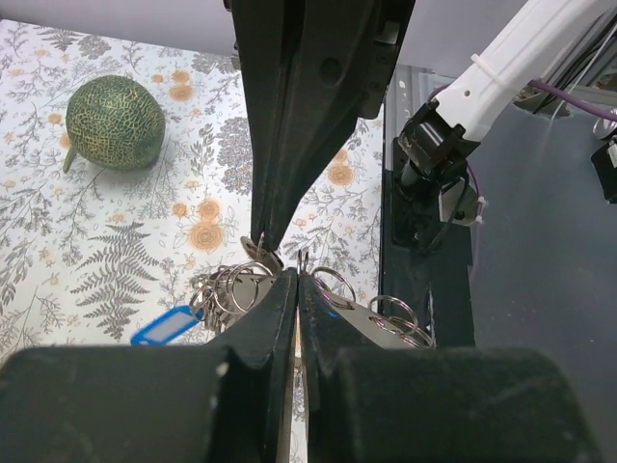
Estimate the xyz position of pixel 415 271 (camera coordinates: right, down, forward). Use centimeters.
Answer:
(15.4, 4.9, 50.9)

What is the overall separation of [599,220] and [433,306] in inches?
13.19

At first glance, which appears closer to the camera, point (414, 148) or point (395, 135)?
point (414, 148)

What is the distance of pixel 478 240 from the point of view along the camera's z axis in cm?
54.6

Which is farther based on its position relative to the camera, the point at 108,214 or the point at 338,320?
the point at 108,214

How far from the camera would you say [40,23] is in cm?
71.4

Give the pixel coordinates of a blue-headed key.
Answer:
(164, 326)

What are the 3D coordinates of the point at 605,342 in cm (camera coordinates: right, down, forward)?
(39.9, 14.1, 48.9)

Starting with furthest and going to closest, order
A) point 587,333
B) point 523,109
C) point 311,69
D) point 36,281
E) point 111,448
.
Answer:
1. point 523,109
2. point 587,333
3. point 36,281
4. point 311,69
5. point 111,448

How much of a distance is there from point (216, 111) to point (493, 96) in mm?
411

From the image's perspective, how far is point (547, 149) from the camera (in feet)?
2.144

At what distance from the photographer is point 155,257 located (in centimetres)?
48.3

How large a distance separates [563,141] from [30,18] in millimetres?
1011

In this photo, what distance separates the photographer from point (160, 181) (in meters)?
0.540

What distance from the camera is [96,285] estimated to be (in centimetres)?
45.7

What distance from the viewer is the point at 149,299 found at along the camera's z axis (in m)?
0.456

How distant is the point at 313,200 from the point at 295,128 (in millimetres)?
410

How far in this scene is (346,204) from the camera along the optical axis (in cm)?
55.2
